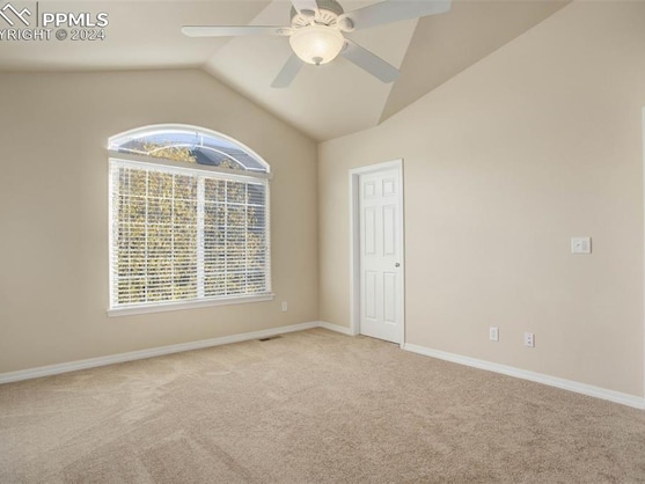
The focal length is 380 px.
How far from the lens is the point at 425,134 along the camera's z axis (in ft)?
13.6

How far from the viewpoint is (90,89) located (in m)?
3.83

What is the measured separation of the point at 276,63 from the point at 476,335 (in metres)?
3.41

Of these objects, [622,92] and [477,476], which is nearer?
[477,476]

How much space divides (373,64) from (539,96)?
5.12 ft

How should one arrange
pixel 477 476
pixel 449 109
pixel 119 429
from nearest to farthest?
pixel 477 476 → pixel 119 429 → pixel 449 109

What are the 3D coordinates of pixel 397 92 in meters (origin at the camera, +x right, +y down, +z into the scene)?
(0.79, -1.57, 4.01)

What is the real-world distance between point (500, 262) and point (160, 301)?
352cm

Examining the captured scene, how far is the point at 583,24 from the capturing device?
296cm

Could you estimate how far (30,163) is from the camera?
3.55m

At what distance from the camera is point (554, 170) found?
314 cm

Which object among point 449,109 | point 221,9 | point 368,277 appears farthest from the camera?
point 368,277

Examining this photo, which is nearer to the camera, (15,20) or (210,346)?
(15,20)

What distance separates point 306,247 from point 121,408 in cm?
311

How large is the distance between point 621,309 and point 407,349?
6.87 ft

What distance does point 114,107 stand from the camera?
3.96 metres

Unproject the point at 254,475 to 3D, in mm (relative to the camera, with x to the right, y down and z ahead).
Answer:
(-353, 1214, 2013)

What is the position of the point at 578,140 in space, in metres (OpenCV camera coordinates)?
(2.03, -0.80, 3.00)

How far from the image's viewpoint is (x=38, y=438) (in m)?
2.45

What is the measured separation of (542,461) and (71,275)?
4.05 m

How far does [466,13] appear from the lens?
3.12m

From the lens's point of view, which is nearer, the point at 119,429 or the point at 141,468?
the point at 141,468

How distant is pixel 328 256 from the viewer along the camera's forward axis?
544 cm
